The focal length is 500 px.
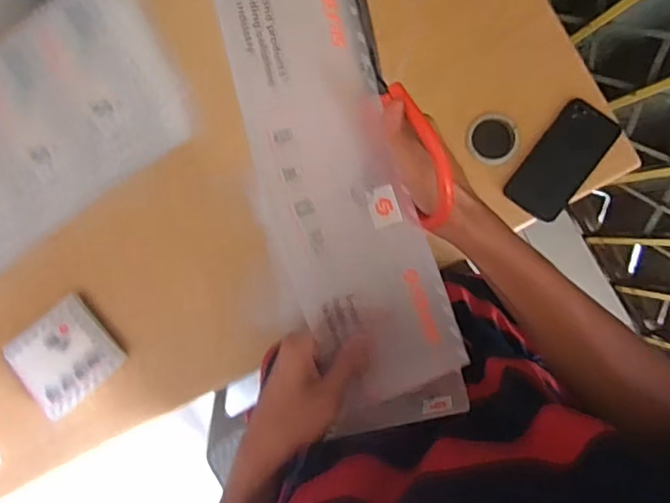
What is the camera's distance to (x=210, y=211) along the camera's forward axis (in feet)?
2.349

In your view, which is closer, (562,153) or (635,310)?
(562,153)

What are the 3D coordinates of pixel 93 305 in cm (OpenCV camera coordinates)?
(-34.1, 7.4, 67.0)

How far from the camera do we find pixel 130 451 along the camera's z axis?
1877 mm

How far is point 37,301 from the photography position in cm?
65.8

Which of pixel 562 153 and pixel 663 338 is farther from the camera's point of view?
pixel 663 338

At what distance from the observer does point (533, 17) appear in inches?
26.50

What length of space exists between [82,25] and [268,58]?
0.496m

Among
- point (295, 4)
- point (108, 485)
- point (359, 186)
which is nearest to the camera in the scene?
point (295, 4)

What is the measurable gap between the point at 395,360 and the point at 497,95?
0.436 meters

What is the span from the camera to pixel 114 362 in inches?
25.96

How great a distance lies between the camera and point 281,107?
12.93 inches

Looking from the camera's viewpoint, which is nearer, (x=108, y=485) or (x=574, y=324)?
(x=574, y=324)

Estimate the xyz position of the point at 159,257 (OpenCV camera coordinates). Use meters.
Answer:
(-0.258, 0.007, 0.701)

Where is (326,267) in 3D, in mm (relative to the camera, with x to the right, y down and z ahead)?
(-9, 11, 367)

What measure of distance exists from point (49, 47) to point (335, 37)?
1.718 feet

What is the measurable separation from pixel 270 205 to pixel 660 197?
3.516 feet

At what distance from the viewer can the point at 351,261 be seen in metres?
0.376

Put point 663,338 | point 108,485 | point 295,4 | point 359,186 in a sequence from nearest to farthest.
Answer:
point 295,4, point 359,186, point 663,338, point 108,485

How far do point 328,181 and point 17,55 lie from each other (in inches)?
22.41

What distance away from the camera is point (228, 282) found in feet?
2.372

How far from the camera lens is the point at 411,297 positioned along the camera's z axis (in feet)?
1.262

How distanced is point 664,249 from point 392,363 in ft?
3.616
